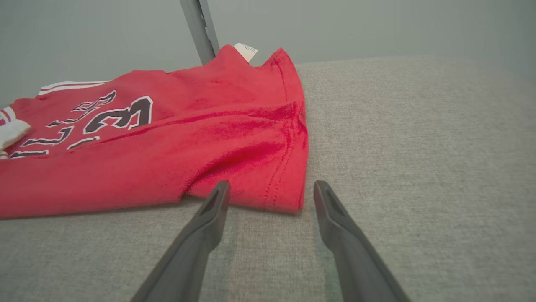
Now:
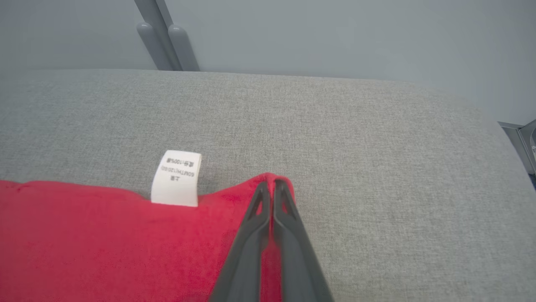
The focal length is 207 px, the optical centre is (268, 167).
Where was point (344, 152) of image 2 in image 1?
[374, 74]
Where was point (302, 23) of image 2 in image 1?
[322, 55]
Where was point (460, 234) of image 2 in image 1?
[486, 101]
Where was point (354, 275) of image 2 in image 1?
[402, 120]
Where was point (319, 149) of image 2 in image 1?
[354, 75]
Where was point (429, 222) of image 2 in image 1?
[455, 96]
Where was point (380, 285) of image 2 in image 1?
[426, 123]
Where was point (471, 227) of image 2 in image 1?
[494, 98]
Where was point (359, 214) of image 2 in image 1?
[395, 95]
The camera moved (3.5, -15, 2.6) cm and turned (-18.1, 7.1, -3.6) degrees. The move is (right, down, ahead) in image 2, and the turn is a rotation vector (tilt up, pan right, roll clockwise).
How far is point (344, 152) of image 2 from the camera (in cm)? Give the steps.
Match in image 1: (374, 74)
Lens distortion: small
Corrected for the turn = (374, 74) rotated by (18.1, -7.1, 3.6) degrees = (370, -3)
Disparity in y = -3 − 152 = -155 px
Pixels from centre = -3 − 167 = -170 px
Depth = (focal length × move down − pixels from centre × move ahead) / disparity = (207 × (-15) − (-170) × 2.6) / (-155) = (-3105 − (-442)) / (-155) = -2663 / (-155) = 17.2 cm
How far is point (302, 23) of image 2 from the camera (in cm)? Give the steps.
Match in image 1: (322, 55)
Lens distortion: small
Corrected for the turn = (322, 55) rotated by (18.1, -7.1, 3.6) degrees = (317, -41)
Disparity in y = -41 − 23 = -64 px
Pixels from centre = -41 − 167 = -208 px
Depth = (focal length × move down − pixels from centre × move ahead) / disparity = (207 × (-15) − (-208) × 2.6) / (-64) = (-3105 − (-540.8)) / (-64) = -2564.2 / (-64) = 40.1 cm
